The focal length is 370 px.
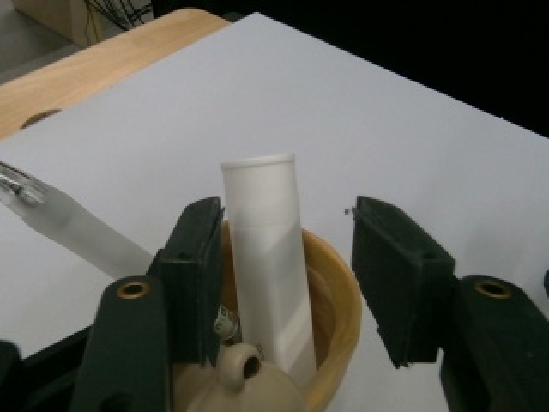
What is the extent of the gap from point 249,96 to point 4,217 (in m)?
0.203

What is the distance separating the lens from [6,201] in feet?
0.264

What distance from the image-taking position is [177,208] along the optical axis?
0.768ft

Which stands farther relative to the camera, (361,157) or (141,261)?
(361,157)

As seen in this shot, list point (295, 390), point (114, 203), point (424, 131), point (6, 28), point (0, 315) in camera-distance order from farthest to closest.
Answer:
point (6, 28) → point (424, 131) → point (114, 203) → point (0, 315) → point (295, 390)

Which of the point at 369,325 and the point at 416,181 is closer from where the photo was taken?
the point at 369,325

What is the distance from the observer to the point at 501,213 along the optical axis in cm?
26.4

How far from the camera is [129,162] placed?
0.833ft

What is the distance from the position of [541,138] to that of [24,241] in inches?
15.53

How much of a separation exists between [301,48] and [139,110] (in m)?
0.182

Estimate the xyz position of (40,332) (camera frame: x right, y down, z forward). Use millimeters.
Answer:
(-116, 62, 175)

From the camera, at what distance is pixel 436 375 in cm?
18.8

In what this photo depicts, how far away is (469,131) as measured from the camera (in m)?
0.321

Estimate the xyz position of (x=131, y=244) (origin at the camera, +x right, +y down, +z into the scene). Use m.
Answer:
(-0.038, 0.010, 0.095)

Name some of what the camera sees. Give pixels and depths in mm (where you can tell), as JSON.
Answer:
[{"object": "white tube", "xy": [263, 239]}, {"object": "frosted clear strip", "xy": [57, 213]}, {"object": "cup", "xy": [337, 301], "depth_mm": 121}]

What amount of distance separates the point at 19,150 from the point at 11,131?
0.057 metres

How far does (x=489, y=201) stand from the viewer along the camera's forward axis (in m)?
0.270

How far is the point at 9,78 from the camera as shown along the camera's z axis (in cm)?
126.3
